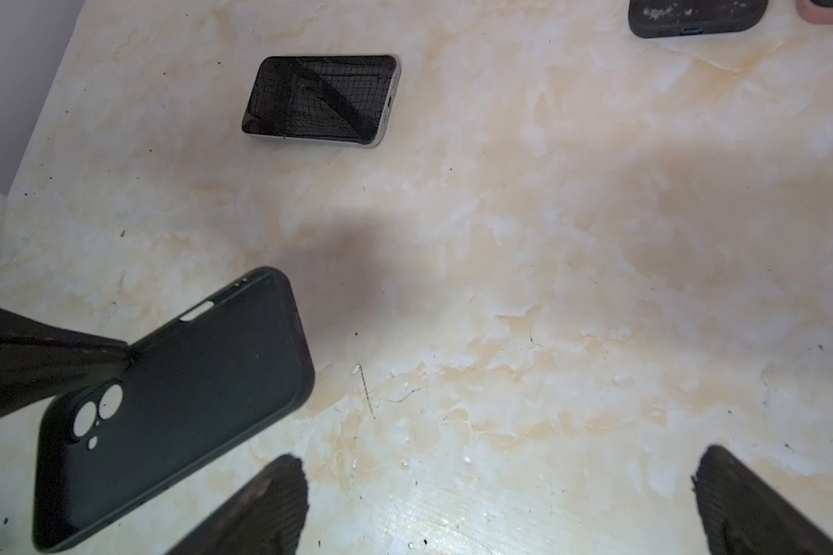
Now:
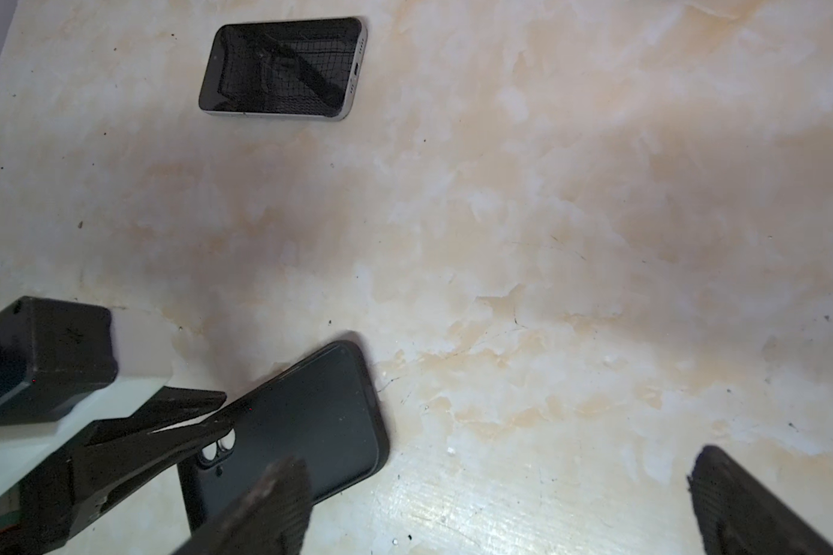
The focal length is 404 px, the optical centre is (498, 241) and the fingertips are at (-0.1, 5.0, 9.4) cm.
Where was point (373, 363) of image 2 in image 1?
[395, 374]
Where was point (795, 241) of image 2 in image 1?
[792, 275]
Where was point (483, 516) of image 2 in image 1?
[496, 523]
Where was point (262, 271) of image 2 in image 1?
[294, 284]
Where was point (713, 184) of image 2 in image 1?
[717, 219]
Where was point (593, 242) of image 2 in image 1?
[605, 269]
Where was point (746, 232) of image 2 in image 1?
[747, 265]
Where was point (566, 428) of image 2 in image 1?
[576, 442]
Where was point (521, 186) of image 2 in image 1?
[539, 214]
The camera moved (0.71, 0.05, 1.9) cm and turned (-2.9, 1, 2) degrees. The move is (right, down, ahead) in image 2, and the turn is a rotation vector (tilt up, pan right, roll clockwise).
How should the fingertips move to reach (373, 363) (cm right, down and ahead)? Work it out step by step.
Match in image 1: (395, 374)
Lens distortion: small
Without the rotation = (395, 374) rotated by (2.9, -1, -2) degrees = (393, 356)
Parallax in x = 393 - 373 = 20 px
Pixels from centre = 393 - 498 = -105 px
Depth = (focal length · move right - pixels from centre · move ahead) / parallax = (404 · 0.71 - (-105) · 1.9) / 20 = (286.84 - (-199.5)) / 20 = 486.34 / 20 = 24.3 cm
Right of the camera ≈ -7.6 cm
Down from the camera ≈ 6.9 cm
From the fingertips = (right, down, depth) - fingertips = (-7.6, 6.9, 24.3) - (-0.1, 5.0, 9.4) = (-7.5, 1.9, 14.9) cm
Between the fingers? no
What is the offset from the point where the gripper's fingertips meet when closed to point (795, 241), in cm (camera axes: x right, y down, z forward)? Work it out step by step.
Match in image 1: (792, 275)
Lens distortion: small
Without the rotation = (792, 275) rotated by (2.9, -1, -2) degrees = (781, 244)
Parallax in x = 781 - 795 = -14 px
Pixels from centre = 781 - 498 = 283 px
Depth = (focal length · move right - pixels from centre · move ahead) / parallax = (404 · 0.71 - 283 · 1.9) / (-14) = (286.84 - 537.7) / (-14) = -250.86 / (-14) = 17.9 cm
Right of the camera = (x - centre x) · depth / focal length = (795 - 498) · 17.9 / 404 = 13.2 cm
Down from the camera = (y - centre y) · depth / focal length = (241 - 241) · 17.9 / 404 = 0.0 cm
From the fingertips = (right, down, depth) - fingertips = (13.2, 0.0, 17.9) - (-0.1, 5.0, 9.4) = (13.3, -5.0, 8.5) cm
Between the fingers? no
